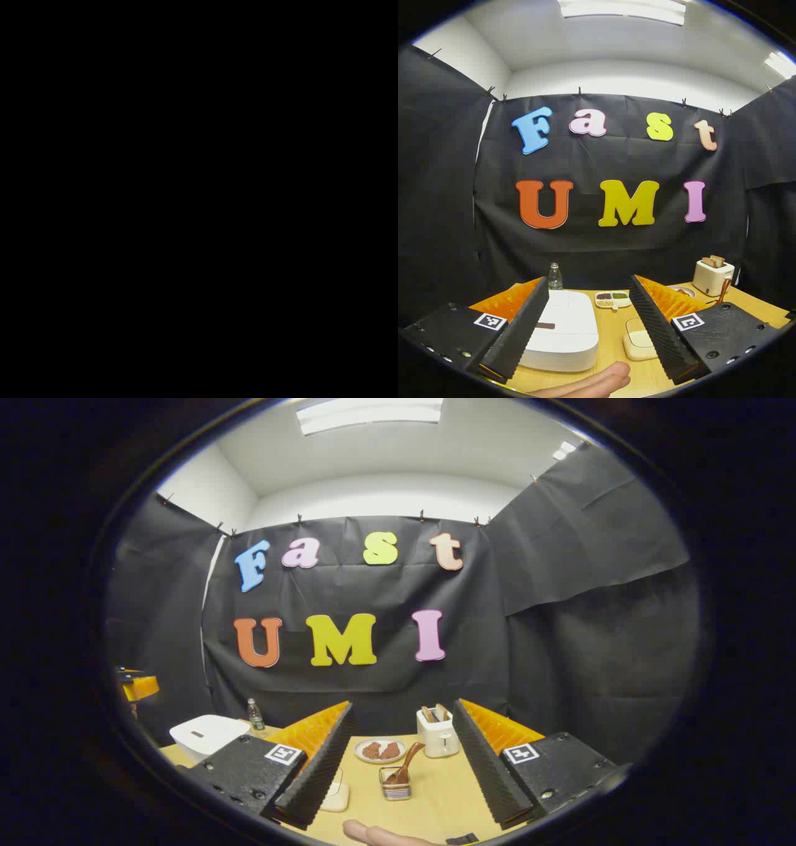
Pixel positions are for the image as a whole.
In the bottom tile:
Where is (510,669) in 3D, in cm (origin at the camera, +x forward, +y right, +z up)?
(100.8, 63.6, -29.6)

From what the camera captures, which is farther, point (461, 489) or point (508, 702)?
point (461, 489)

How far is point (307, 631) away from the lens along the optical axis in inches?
38.43

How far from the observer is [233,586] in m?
0.84

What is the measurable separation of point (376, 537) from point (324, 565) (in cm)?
38.2

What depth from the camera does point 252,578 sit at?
2.959 feet

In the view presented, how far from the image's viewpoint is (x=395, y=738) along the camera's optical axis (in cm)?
72.1

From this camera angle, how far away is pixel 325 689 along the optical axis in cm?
97.0

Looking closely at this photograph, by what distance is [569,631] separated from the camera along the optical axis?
63.1 centimetres

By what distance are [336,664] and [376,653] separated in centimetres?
22.4

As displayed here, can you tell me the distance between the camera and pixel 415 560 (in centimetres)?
114.5

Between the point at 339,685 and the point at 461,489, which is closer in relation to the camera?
the point at 339,685

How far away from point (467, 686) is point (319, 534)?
136.5 cm

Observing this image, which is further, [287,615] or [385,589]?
[385,589]

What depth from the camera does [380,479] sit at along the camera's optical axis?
1.47 m

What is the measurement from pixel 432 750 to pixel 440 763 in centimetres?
6.7

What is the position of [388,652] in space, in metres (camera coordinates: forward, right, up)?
(1.046, -0.067, -0.158)

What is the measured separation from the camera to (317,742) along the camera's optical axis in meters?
0.09

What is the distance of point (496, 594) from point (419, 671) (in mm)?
701

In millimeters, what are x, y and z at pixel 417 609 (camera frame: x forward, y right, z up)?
(1106, 88, 100)

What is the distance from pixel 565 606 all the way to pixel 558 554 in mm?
295

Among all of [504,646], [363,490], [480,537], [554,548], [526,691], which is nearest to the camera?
[554,548]

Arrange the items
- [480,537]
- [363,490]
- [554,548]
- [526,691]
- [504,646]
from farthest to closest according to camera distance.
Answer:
[363,490]
[480,537]
[504,646]
[526,691]
[554,548]
